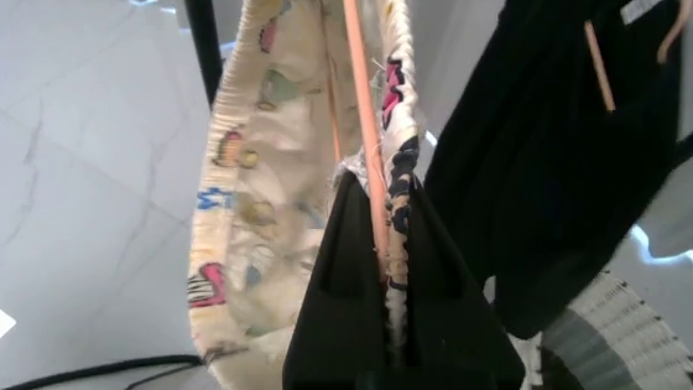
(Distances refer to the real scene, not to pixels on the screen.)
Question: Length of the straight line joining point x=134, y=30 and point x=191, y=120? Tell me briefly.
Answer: As the crow flies, point x=134, y=30 to point x=191, y=120 is 57 centimeters.

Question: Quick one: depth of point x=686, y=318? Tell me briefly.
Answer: The camera's distance to point x=686, y=318 comes out to 123 centimeters.

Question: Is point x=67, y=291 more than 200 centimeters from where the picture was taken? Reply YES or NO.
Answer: NO

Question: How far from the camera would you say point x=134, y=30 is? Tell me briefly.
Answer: From the lens, point x=134, y=30 is about 163 centimeters away.

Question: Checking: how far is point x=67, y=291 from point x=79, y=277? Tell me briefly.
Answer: distance from point x=67, y=291 to point x=79, y=277 is roughly 4 centimeters

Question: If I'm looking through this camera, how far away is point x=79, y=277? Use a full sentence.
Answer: Relative to the camera, point x=79, y=277 sits at a depth of 108 centimeters.

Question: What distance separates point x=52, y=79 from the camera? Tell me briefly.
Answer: Point x=52, y=79 lies at roughly 145 centimeters from the camera.

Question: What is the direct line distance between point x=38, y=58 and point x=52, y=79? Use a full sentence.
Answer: The vector from point x=38, y=58 to point x=52, y=79 has a length of 13 centimeters.

